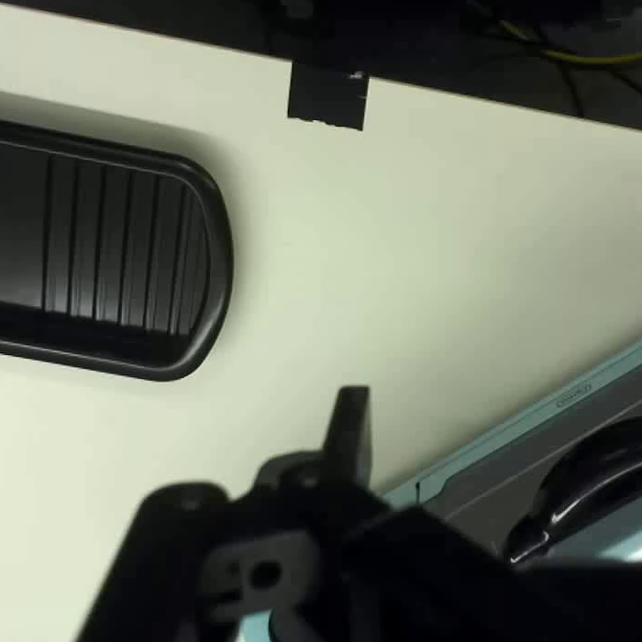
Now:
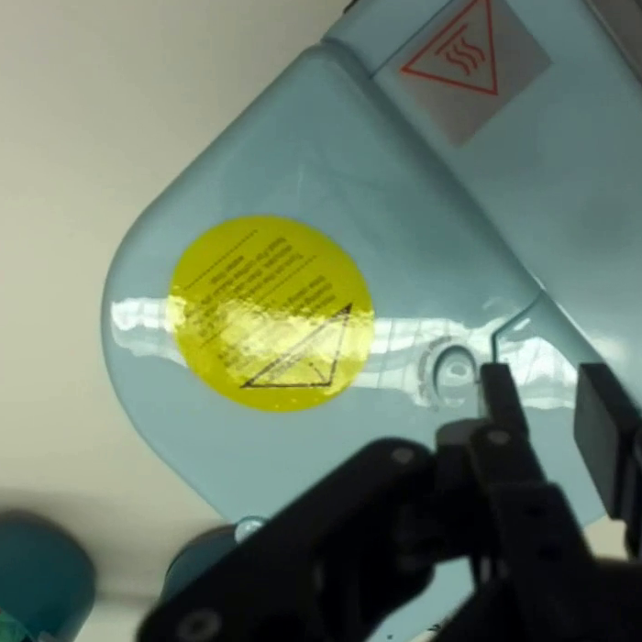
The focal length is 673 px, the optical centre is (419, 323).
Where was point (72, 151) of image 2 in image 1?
[121, 528]
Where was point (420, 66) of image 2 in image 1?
out of view
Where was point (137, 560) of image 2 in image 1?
out of view
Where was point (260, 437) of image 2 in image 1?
out of view
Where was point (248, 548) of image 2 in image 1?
on the gripper
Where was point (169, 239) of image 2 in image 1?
out of view
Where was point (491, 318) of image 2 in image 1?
out of view
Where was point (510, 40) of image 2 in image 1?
out of view
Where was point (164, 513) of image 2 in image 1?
out of view
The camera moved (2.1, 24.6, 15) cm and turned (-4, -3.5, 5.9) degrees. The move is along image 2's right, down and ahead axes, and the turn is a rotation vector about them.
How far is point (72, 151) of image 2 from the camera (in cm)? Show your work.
Match in image 1: (121, 528)
Lens distortion: small
Without the rotation = (121, 528) rotated by (4, 3.5, -5.9) degrees = (193, 500)
Shift in y = 500 − 151 = 349 px
Pixels from centre = 500 − 323 = 177 px
Depth = (focal length × move down − pixels from centre × move ahead) / shift = (673 × 24.6 − 177 × 15) / 349 = (16555.8 − 2655) / 349 = 13900.8 / 349 = 39.8 cm
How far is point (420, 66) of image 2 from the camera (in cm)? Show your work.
Match in image 1: out of view, so can't triangulate
Depth ≈ 18.8 cm
